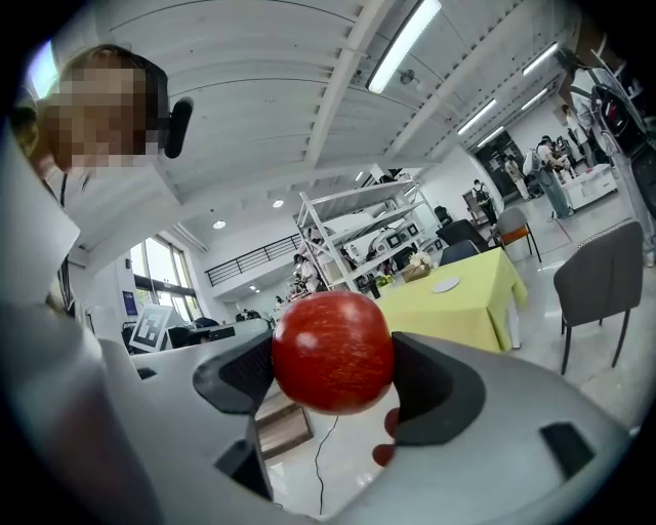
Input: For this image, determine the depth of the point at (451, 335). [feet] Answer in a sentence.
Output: The point at (451, 335) lies at roughly 1.7 feet from the camera.
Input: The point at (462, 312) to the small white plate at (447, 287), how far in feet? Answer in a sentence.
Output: The segment joining the point at (462, 312) and the small white plate at (447, 287) has a length of 0.8 feet.
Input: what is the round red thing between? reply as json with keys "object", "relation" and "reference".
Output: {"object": "round red fruit", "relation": "between", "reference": "black gripper fingers"}
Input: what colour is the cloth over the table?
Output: pale yellow
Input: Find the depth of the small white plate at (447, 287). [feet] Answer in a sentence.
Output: Measured from the camera, the small white plate at (447, 287) is 2.3 feet away.
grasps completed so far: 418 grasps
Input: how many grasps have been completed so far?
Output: 418 grasps have been completed so far.
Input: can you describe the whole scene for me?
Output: it's a wide, bright indoor room with a white ceiling and long strip lights, seen through a fisheye lens. a gripper is up close in front, with a covered table, chairs and shelving behind it. several people are around the room, and one at the upper left has a blurred face and a headset.
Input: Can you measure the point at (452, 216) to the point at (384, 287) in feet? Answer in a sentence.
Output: The estimated distance from the point at (384, 287) to the point at (452, 216) is 17.4 feet.
